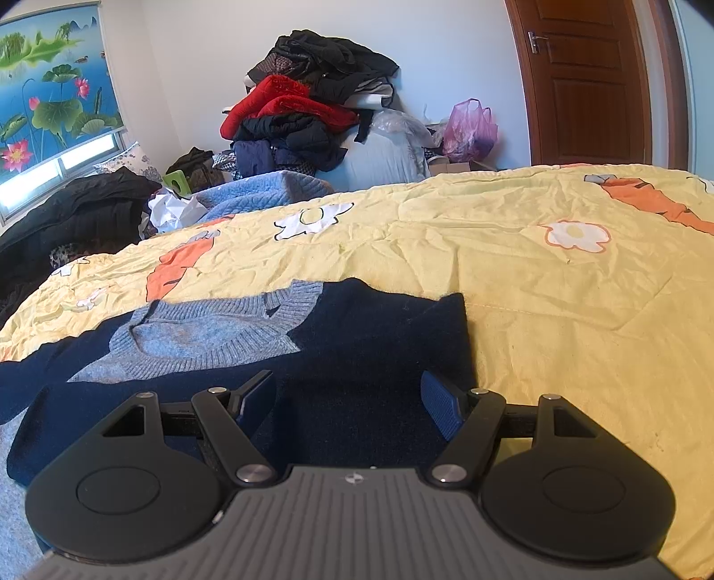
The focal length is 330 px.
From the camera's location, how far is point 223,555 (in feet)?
0.11

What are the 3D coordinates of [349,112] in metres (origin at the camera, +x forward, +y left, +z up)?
(1.494, 0.021, 0.942)

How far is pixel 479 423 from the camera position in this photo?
0.07 m

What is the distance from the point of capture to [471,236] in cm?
26.7

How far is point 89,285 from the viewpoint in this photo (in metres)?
0.45

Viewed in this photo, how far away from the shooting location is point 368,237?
317mm

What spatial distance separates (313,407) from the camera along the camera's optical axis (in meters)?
0.14

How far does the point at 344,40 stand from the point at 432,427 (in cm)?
212.8

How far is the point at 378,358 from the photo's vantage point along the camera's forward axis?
0.518 feet

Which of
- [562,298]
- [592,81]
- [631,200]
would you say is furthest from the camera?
[592,81]

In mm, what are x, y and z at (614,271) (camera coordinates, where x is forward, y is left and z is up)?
(183, -186, 20)

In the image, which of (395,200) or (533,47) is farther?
(533,47)

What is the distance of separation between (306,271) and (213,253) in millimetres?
171

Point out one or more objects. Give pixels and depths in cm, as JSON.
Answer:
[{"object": "small navy sweater", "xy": [379, 330], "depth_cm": 19.0}, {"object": "yellow bedspread", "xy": [535, 290], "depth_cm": 19.1}, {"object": "pink bag", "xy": [474, 129], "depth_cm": 147.7}, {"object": "grey-blue knit collar panel", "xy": [209, 333], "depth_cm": 23.9}, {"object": "blue blanket", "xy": [258, 196], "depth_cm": 65.9}, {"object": "wooden door", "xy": [590, 80], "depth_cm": 126.3}]

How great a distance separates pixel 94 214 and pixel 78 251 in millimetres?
101

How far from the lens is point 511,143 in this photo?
172.3 centimetres

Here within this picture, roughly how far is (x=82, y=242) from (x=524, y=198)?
0.90 metres

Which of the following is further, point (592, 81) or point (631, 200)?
point (592, 81)
